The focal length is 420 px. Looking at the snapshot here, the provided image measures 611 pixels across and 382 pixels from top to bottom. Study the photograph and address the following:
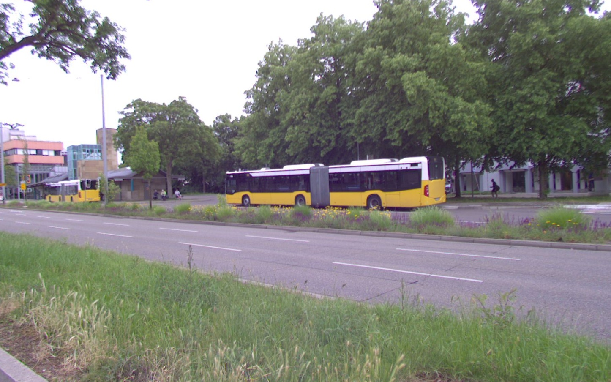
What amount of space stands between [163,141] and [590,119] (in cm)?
4208

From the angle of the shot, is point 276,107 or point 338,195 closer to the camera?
point 338,195

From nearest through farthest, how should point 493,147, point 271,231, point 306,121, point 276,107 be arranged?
point 271,231 → point 493,147 → point 306,121 → point 276,107

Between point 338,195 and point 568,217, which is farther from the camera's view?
point 338,195

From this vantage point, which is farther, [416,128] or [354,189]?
[416,128]

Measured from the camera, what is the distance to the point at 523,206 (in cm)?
2483

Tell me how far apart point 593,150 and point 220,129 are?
5761 cm

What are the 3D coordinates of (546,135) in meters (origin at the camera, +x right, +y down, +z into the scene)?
(14.75, -3.35, 27.26)

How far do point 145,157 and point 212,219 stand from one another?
872cm

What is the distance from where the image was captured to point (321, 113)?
31616 millimetres

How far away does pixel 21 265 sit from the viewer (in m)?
7.06

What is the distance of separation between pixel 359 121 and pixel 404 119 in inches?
111

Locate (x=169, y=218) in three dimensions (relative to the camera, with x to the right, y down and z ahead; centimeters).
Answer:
(-811, 161, 2457)

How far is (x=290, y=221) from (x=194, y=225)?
6.13 m

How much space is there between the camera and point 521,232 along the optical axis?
45.7ft

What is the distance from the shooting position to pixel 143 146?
27.6 meters

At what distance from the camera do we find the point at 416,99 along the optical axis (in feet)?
80.9

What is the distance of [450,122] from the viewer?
24730 millimetres

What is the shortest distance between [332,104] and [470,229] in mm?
22019

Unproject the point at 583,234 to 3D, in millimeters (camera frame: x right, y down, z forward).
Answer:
(7506, 1148, 12122)

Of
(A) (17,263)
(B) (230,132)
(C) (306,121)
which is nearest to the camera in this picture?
(A) (17,263)

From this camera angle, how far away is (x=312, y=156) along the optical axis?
1386 inches

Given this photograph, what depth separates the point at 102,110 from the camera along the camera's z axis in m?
33.2
